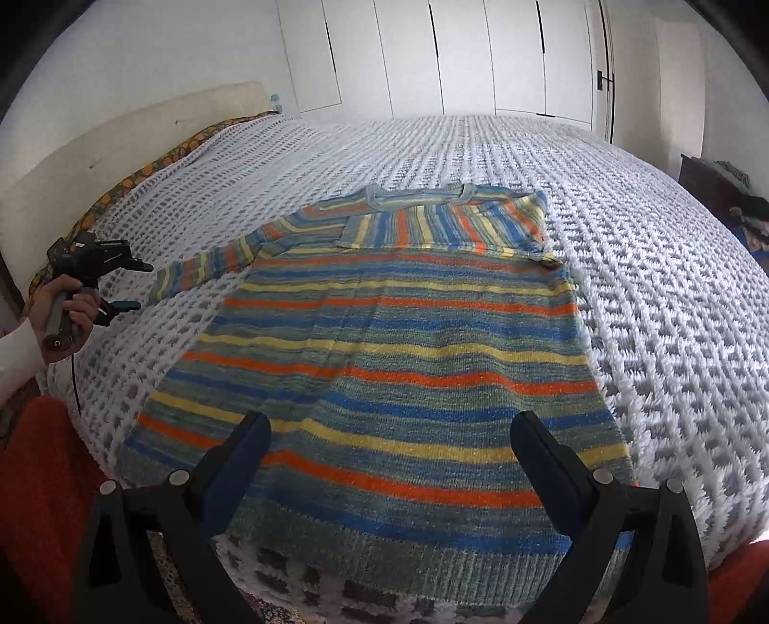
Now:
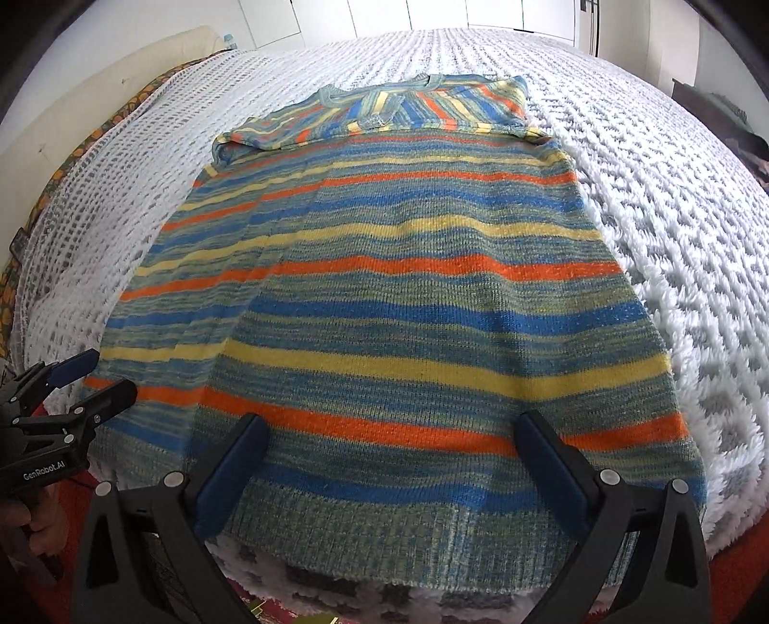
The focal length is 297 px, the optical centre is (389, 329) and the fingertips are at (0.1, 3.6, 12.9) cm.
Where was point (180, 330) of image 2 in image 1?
[255, 403]
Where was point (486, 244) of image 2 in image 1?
[501, 366]
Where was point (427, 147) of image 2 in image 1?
[461, 273]
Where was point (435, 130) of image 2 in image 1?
[468, 253]
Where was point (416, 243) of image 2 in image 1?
[451, 364]
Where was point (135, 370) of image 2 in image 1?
[205, 424]
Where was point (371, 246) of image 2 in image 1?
[418, 365]
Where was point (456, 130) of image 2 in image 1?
[485, 254]
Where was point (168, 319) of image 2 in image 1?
[241, 389]
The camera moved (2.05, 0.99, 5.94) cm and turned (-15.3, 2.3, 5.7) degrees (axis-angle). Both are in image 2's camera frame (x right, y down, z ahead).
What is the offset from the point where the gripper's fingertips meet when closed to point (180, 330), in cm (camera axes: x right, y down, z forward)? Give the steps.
In image 1: (255, 403)
Lens distortion: too large to triangulate
Depth by eye ~ 14.5 cm
Right of the camera ~ -12.4 cm
Down from the camera ~ 0.1 cm
Offset = (right, down, depth) - fingertips = (-12.4, 0.1, 14.5) - (0.1, 3.6, 12.9) = (-12.5, -3.5, 1.6) cm
Between the fingers? no
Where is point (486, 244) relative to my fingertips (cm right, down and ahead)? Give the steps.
In image 1: (501, 366)
Lens distortion: too large to triangulate
Depth by eye ~ 13.5 cm
Right of the camera ~ 4.7 cm
Down from the camera ~ -4.1 cm
Offset = (right, down, depth) - fingertips = (4.7, -4.1, 13.5) - (0.1, 3.6, 12.9) = (4.6, -7.7, 0.6) cm
Between the fingers? no
